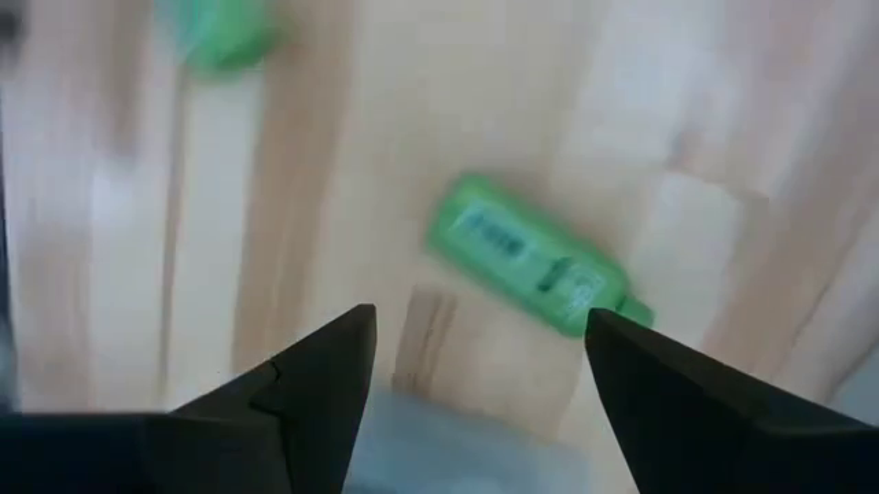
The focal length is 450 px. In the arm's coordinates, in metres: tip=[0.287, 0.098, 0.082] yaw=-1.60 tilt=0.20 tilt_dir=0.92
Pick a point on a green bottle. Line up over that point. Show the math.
Green bottle: at (499, 239)
Where the gripper would land: (498, 256)
Offset right in the picture ≈ 0.001 m
Offset up in the picture ≈ 0.007 m
Picture right, in the arm's axes = (cos(yaw), sin(yaw)) = (cos(-1.60), sin(-1.60)) = (-0.029, -1.000)
Picture up, in the arm's axes = (-sin(yaw), cos(yaw)) = (1.000, -0.029)
Move = offset right × picture right + offset up × picture up = 0.001 × (-0.029, -1.000) + 0.007 × (1.000, -0.029) = (0.007, -0.001) m
New position = tip + move = (0.287, 0.098) + (0.007, -0.001) = (0.294, 0.097) m
Distance to move = √(0.007² + (-0.001)²) = 0.007 m
Lined up before the move (within 0.02 m)? 0.007 < 0.02, so yes
